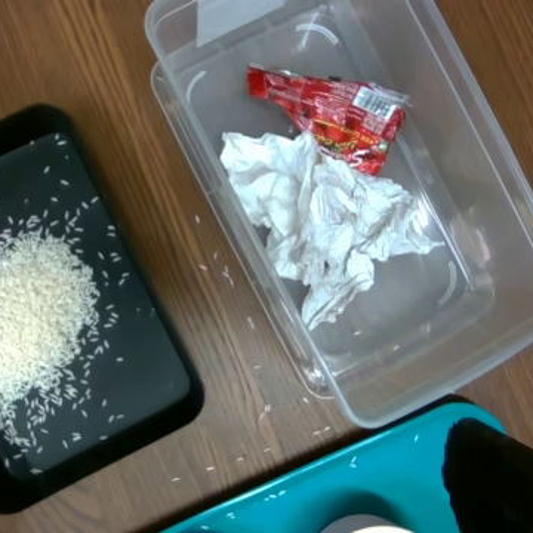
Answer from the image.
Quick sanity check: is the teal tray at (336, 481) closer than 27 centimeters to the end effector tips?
no

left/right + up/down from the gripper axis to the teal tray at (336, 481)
10.2 centimeters right, 27.5 centimeters down

